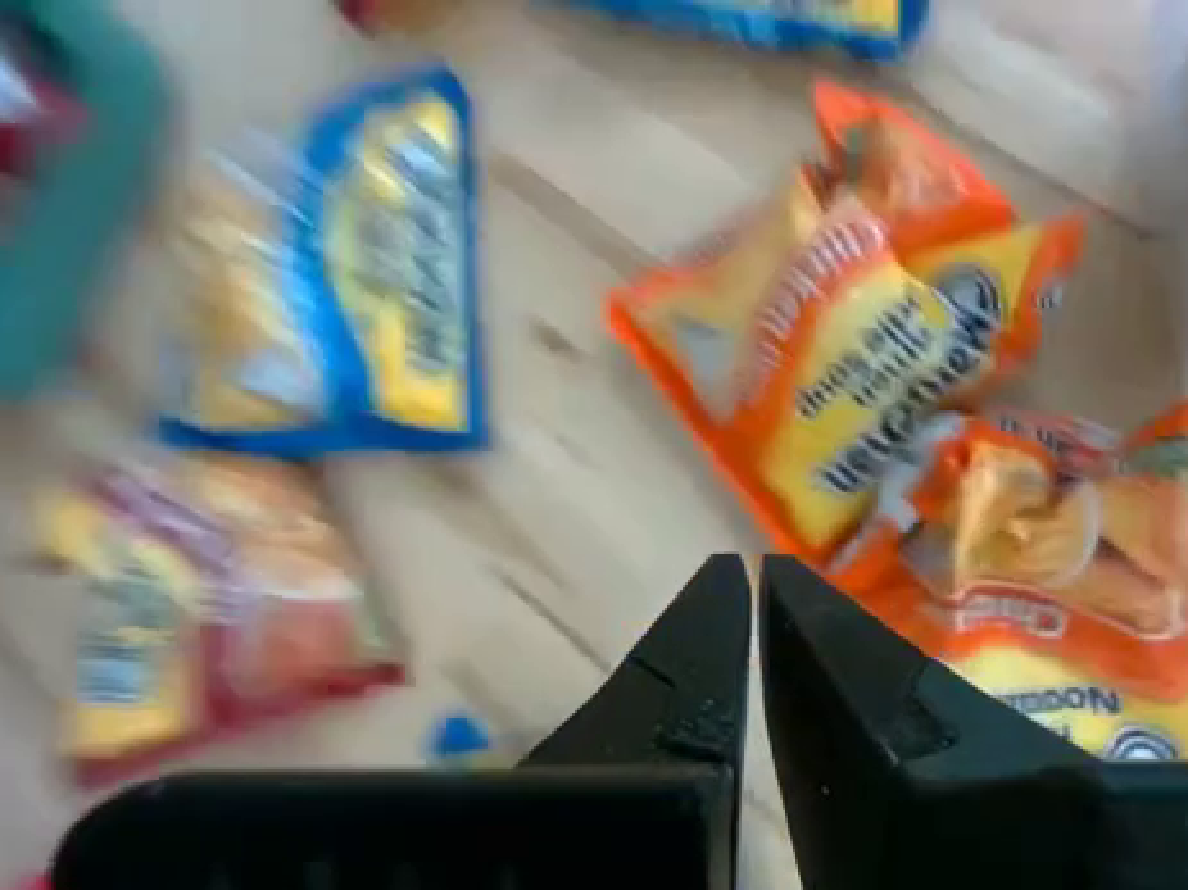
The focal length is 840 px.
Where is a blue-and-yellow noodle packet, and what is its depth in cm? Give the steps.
Location: (324, 347)
Endpoints: (315, 120), (326, 451)
Span in the image = sqrt((326 - 315)**2 + (451 - 120)**2) = 331 px
True span ~ 12.8 cm
Distance from the camera = focal length * true span / span in the image = 840 * 12.8 / 331 = 32.5 cm
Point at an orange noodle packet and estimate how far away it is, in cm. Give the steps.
Location: (837, 321)
Endpoints: (705, 442), (977, 170)
Span in the image = sqrt((977 - 705)**2 + (442 - 170)**2) = 385 px
True span ~ 12.2 cm
Distance from the camera = focal length * true span / span in the image = 840 * 12.2 / 385 = 26.6 cm
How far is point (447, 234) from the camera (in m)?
0.32
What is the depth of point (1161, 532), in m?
0.21
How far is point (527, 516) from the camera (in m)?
0.32
